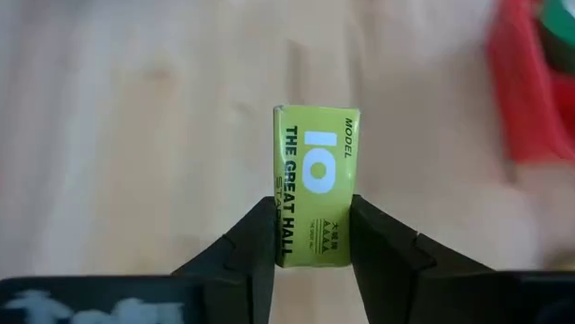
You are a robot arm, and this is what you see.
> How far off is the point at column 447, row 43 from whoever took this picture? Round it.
roughly 19 cm
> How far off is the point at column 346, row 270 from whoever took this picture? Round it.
roughly 17 cm
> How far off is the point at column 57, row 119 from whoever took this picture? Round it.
roughly 23 cm
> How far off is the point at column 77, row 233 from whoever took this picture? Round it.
roughly 20 cm
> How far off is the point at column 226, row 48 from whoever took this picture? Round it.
roughly 22 cm
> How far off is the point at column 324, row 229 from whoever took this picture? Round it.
roughly 10 cm
